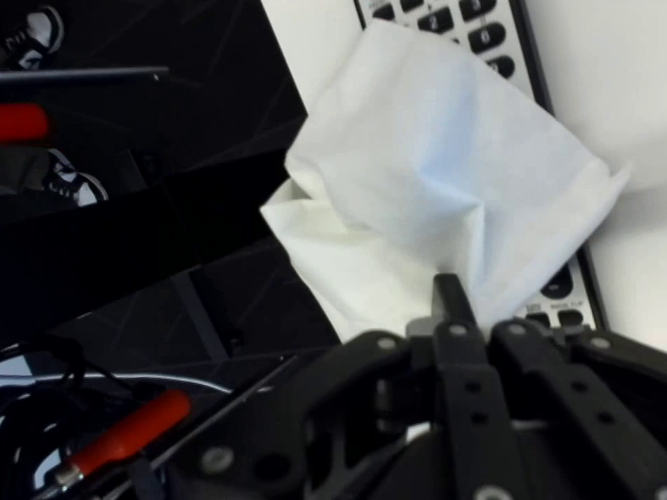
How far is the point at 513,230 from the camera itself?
0.16m

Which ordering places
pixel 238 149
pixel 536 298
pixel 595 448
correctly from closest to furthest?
pixel 595 448
pixel 536 298
pixel 238 149

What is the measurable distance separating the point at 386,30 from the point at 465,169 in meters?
0.06

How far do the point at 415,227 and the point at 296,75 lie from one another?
0.09m

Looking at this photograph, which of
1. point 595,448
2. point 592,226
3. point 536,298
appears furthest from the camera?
point 536,298

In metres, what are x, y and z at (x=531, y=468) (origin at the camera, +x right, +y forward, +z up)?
(0.033, 0.083, -0.036)

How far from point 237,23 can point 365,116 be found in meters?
1.09

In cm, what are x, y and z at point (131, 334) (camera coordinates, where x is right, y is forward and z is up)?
(-66.9, 174.0, -28.2)

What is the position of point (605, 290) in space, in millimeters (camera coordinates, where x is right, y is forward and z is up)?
(96, 175, -14)

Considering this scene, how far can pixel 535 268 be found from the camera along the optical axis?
0.514 feet

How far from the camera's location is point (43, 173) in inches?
64.00

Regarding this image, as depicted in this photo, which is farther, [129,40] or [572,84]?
[129,40]

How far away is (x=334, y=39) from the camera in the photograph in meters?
0.20

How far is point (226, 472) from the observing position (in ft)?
0.27

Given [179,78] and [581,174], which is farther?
[179,78]

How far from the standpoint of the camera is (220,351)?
1486 millimetres

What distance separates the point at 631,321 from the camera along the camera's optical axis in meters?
0.17

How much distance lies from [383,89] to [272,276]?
3.792ft

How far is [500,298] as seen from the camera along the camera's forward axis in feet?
0.50

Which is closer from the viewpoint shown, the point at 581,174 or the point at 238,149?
the point at 581,174

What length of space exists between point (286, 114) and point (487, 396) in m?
1.11

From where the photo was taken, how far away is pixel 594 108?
0.16 m

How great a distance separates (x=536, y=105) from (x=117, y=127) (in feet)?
4.93
